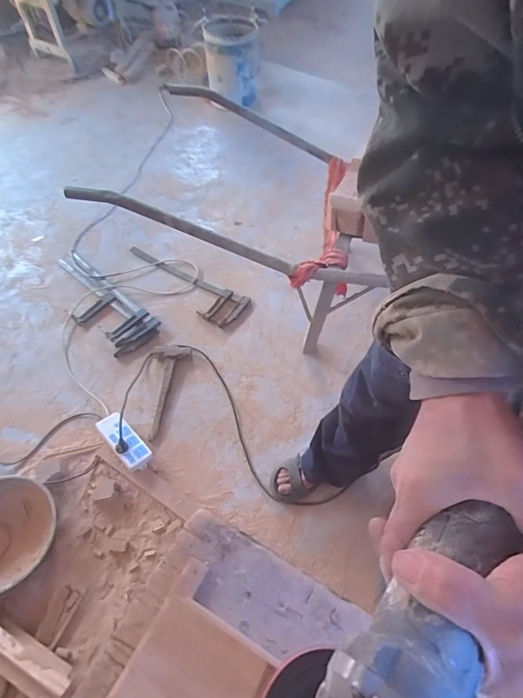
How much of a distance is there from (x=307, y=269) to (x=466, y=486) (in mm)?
889

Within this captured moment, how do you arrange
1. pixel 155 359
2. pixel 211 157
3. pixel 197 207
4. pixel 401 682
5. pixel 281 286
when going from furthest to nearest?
pixel 211 157 → pixel 197 207 → pixel 281 286 → pixel 155 359 → pixel 401 682

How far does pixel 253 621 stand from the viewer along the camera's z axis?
0.37 m

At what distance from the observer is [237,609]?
1.243ft

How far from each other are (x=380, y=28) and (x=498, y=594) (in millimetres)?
340

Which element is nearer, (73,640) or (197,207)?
(73,640)

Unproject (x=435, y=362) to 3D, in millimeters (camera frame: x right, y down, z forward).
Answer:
(125, 10, 273)

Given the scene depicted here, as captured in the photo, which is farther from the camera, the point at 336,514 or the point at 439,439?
the point at 336,514

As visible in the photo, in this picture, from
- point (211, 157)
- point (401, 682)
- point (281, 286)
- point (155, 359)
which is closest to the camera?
point (401, 682)

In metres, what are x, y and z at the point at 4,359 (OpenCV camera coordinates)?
(-0.873, 0.034, 1.297)

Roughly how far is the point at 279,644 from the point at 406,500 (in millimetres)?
220

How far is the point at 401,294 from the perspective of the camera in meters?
0.29

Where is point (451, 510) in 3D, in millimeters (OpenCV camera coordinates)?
(126, 107, 253)

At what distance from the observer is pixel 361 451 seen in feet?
3.15

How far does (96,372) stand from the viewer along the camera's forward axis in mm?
1290

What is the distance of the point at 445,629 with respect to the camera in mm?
210

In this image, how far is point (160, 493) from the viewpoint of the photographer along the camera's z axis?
3.537 feet

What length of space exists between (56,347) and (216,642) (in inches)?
50.08

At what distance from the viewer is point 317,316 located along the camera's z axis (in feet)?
3.92

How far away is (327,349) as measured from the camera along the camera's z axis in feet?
4.60

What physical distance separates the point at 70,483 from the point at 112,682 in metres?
0.84

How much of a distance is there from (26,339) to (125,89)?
1.69 metres

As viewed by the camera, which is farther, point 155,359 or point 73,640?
point 155,359
